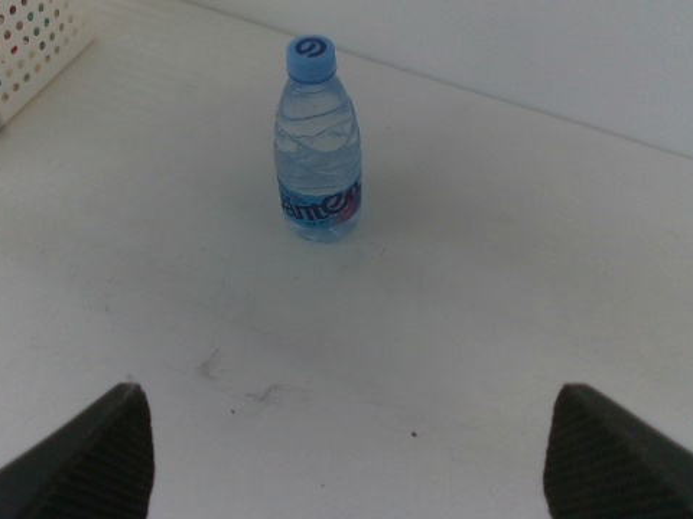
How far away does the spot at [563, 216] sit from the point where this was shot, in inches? ~21.7 in
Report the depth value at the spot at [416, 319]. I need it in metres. ~0.491 m
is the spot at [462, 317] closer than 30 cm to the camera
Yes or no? No
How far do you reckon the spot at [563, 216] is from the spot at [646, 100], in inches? ~5.1 in
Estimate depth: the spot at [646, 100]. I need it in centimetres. ~57.4 cm
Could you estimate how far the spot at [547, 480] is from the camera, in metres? ~0.121 m
